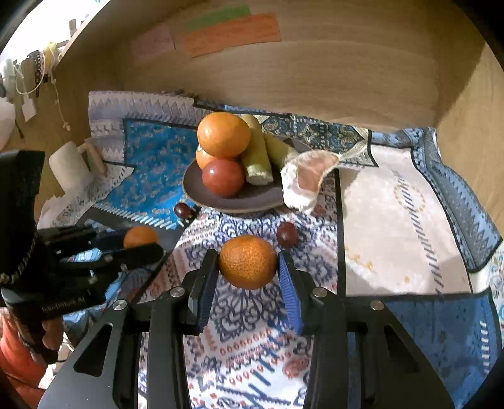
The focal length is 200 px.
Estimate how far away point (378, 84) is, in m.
0.235
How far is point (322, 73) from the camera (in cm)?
26.8
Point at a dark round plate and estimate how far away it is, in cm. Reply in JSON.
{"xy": [233, 201], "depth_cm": 23.1}
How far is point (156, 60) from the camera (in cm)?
33.5
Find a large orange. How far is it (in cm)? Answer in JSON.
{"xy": [224, 134], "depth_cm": 19.5}
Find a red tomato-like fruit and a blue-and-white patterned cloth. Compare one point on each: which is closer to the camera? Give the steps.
Red tomato-like fruit: at (223, 178), depth ≈ 21.6 cm
Blue-and-white patterned cloth: at (252, 343), depth ≈ 11.2 cm
Compare the depths: 11.2 < 21.6
Closer to the camera: blue-and-white patterned cloth
